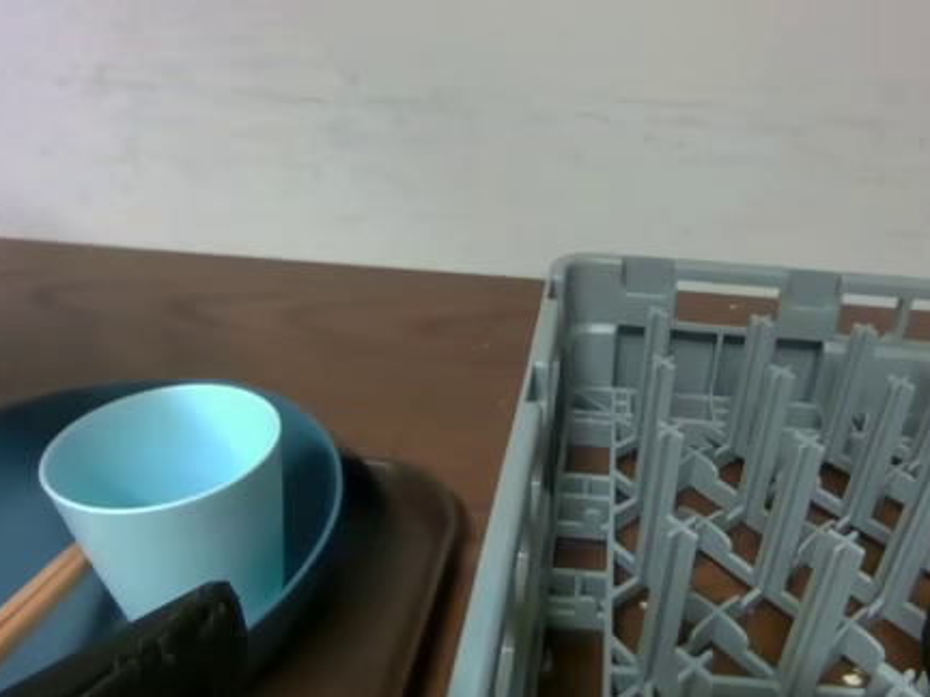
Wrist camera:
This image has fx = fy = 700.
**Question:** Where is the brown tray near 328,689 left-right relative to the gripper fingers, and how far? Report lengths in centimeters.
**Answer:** 9 cm left

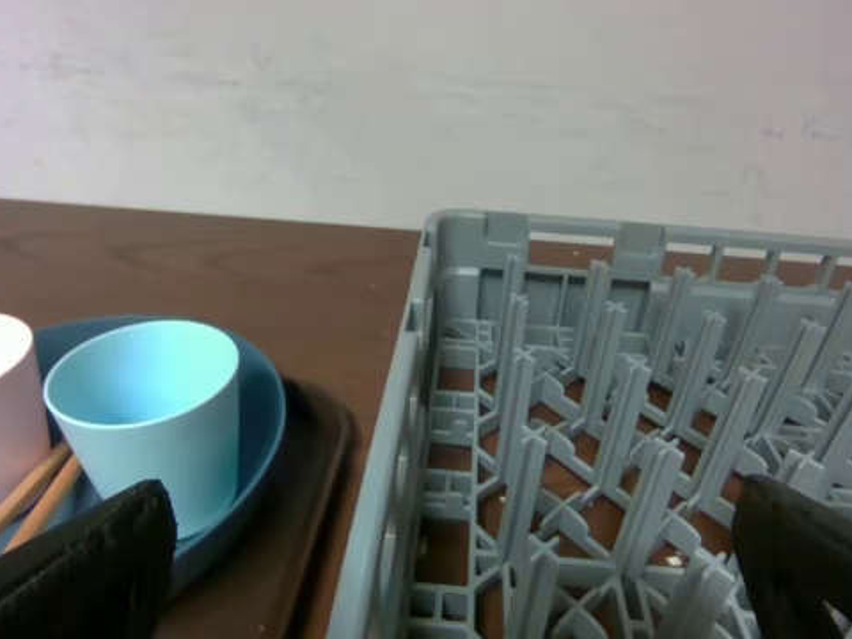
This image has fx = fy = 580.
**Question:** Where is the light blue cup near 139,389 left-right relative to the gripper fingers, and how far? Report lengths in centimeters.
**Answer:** 15 cm left

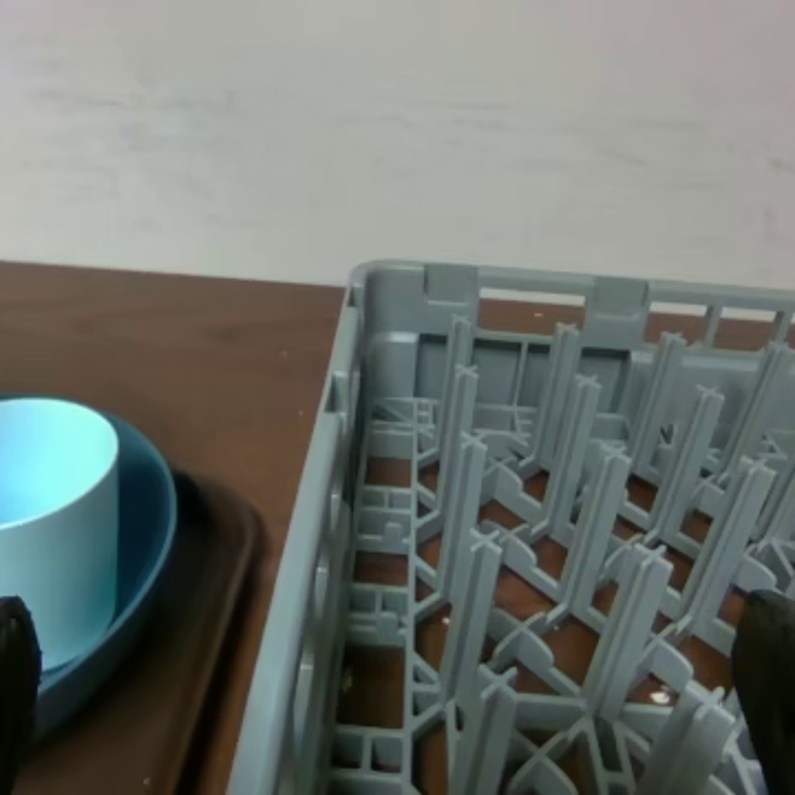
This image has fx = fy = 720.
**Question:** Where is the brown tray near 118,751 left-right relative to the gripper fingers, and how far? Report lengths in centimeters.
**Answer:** 9 cm left

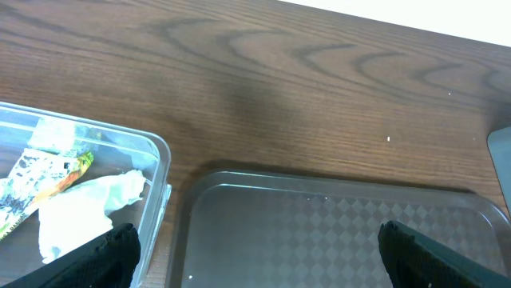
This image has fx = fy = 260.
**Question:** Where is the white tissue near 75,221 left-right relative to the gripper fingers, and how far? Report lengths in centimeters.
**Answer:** 16 cm left

